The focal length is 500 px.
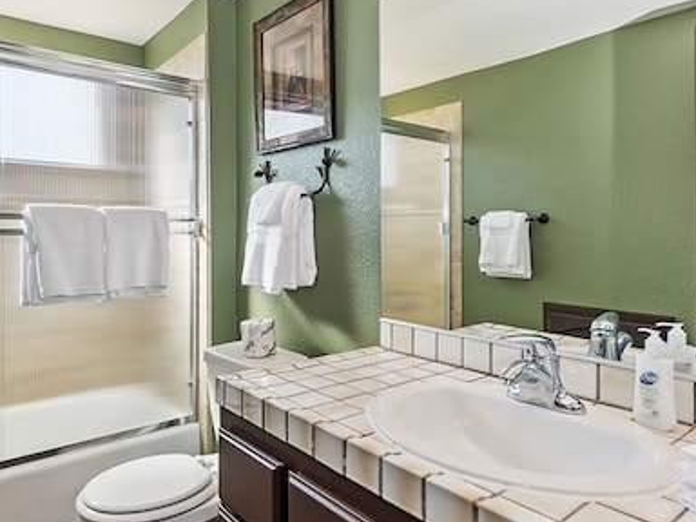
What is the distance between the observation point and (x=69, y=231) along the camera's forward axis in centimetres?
190

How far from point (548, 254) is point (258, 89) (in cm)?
147

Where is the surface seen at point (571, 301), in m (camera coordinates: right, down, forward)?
(0.51, 0.09, 1.18)

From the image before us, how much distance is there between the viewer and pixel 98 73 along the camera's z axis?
201cm

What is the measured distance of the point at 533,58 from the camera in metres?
1.20

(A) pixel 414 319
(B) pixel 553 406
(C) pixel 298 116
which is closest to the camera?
(B) pixel 553 406

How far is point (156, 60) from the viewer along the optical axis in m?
2.77

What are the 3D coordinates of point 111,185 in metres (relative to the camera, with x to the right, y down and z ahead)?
(-1.03, -0.33, 2.09)

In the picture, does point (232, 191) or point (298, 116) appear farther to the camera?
point (232, 191)

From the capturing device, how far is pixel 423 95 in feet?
4.73

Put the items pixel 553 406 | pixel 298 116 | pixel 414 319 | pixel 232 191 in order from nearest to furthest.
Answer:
pixel 553 406 → pixel 414 319 → pixel 298 116 → pixel 232 191

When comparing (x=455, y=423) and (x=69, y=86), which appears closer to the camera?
(x=455, y=423)

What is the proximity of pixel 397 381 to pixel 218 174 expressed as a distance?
1456mm

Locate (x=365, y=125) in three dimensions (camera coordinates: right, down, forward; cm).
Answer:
(5, -46, 167)

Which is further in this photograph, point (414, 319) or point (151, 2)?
point (151, 2)

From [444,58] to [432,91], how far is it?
0.31ft

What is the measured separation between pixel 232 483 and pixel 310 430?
37cm

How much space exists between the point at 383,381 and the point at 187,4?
2154 millimetres

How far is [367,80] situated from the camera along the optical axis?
165 cm

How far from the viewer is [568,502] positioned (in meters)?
0.68

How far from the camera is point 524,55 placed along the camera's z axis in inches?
47.9

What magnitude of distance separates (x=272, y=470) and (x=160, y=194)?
1601mm

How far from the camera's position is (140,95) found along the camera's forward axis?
2153mm
